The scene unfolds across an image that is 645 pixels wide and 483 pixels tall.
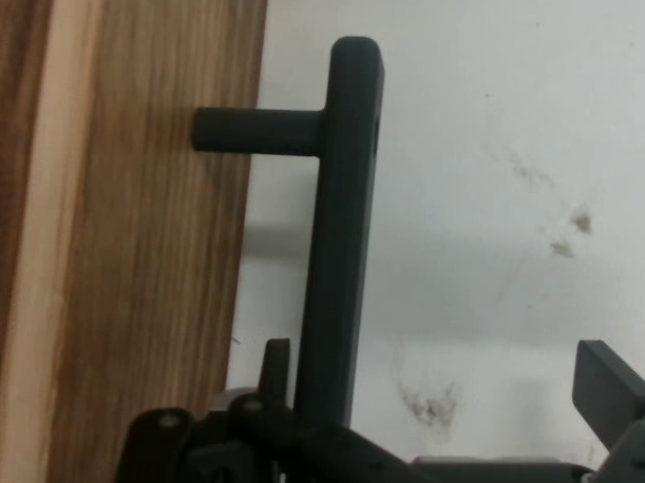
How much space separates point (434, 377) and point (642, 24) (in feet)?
0.492

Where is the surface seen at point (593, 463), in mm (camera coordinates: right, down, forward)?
(93, 77, 222)

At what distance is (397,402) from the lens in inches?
9.47

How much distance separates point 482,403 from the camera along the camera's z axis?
0.766ft

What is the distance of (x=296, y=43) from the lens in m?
0.265

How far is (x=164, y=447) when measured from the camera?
0.109 metres

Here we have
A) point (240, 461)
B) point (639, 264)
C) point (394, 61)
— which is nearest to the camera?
point (240, 461)

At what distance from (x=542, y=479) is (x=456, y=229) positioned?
14.4 centimetres

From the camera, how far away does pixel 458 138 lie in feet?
0.806

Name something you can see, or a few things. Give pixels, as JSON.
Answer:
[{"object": "handle bar", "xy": [341, 233]}]

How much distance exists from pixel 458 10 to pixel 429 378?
0.143 m

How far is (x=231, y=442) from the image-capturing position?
0.403 feet

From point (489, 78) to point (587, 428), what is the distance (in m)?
0.133

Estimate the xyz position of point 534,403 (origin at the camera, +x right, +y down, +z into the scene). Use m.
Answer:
(0.076, 0.058, 0.229)

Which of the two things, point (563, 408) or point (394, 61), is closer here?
point (563, 408)

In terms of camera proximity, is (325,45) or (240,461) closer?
(240,461)

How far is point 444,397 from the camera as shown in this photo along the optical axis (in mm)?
237

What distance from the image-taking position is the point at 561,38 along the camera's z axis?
24.1 centimetres
